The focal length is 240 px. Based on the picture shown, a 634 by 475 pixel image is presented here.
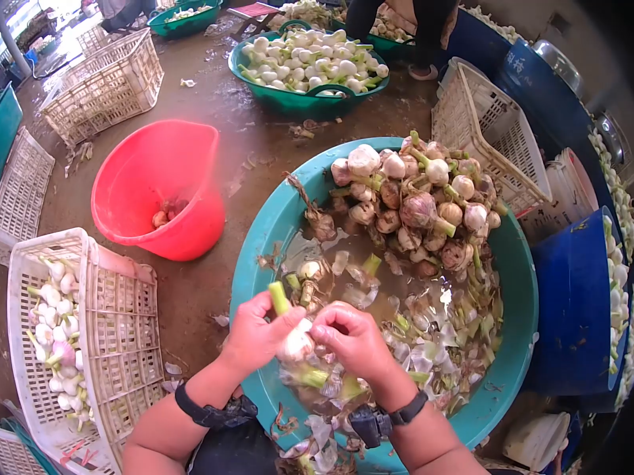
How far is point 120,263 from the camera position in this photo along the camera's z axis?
379mm

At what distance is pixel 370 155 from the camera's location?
0.403 m

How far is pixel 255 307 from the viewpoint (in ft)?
0.868

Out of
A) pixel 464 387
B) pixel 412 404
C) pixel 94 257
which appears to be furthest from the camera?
pixel 464 387

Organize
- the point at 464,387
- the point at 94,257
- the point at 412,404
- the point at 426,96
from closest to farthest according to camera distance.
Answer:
the point at 412,404
the point at 94,257
the point at 464,387
the point at 426,96

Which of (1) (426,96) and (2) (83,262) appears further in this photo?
(1) (426,96)

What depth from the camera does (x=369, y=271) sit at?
1.666 feet

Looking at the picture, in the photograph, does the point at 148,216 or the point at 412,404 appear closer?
the point at 412,404

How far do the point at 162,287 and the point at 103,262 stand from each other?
0.741ft

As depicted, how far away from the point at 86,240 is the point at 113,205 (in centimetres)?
15.7

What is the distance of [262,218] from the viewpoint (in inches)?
15.85

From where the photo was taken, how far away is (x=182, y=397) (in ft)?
0.683

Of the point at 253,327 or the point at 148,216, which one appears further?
the point at 148,216

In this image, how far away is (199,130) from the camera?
437 millimetres

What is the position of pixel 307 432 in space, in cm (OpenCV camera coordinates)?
(-0.5, 33.0, 31.6)

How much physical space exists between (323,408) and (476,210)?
48.1 cm

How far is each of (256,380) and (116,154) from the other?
515 mm

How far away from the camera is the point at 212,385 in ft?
0.702

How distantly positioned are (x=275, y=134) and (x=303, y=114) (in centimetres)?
11.4

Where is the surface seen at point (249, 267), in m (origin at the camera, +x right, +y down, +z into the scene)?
(-0.105, 0.047, 0.371)

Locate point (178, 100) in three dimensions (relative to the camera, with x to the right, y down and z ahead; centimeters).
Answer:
(-55.0, -57.3, 76.4)

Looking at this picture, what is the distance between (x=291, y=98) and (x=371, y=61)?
37.2cm

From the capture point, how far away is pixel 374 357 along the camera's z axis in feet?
0.810
